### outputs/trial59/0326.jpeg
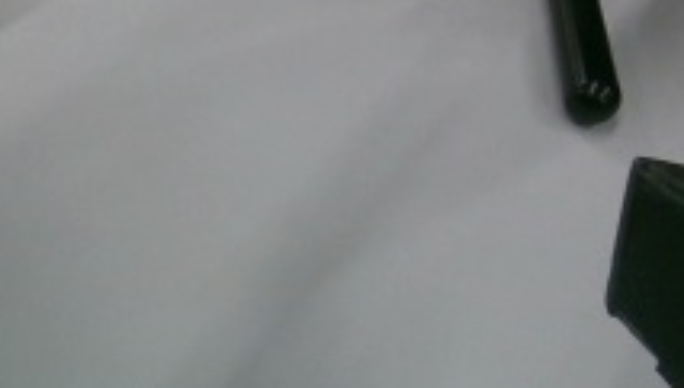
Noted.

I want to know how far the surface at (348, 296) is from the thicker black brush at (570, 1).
around 13.8 cm
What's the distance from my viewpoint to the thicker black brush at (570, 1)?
around 25.3 cm
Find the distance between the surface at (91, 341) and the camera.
around 16.7 cm
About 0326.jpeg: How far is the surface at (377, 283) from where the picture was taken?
around 18.9 cm
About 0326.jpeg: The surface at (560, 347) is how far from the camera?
around 18.6 cm
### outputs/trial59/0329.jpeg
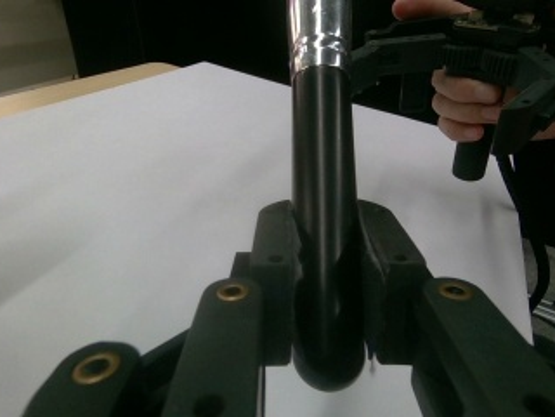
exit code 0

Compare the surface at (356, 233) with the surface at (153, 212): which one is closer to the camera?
the surface at (356, 233)
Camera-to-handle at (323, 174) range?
around 8.2 cm
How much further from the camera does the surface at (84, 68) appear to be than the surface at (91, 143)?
around 90.2 cm
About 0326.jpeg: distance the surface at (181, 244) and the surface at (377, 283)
around 5.3 cm
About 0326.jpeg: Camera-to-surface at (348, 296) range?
around 18.6 cm
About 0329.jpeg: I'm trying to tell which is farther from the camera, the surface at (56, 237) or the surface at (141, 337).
the surface at (56, 237)
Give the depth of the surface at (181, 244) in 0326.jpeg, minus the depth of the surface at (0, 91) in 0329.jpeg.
-124.8 cm
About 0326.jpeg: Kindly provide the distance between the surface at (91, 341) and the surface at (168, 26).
around 12.2 cm
